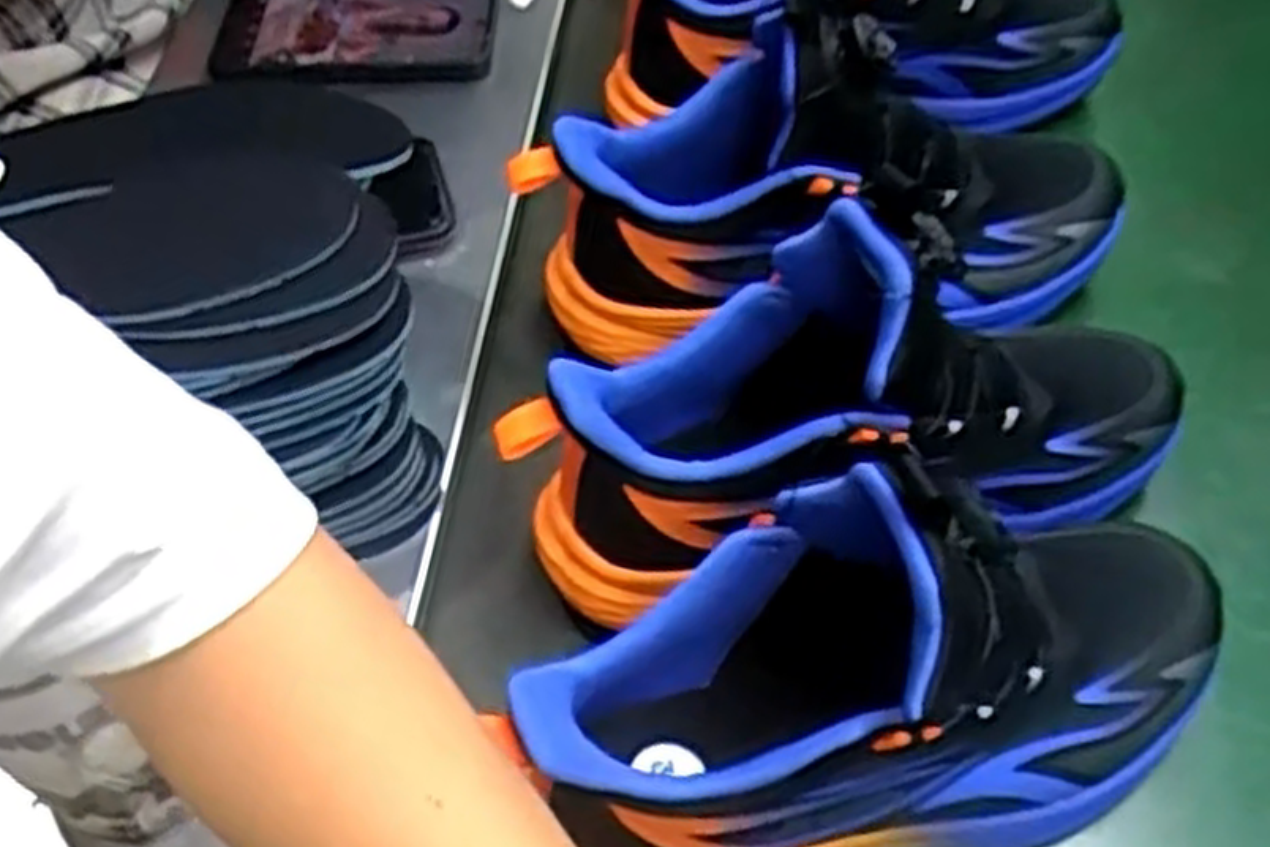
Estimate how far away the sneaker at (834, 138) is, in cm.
54.8
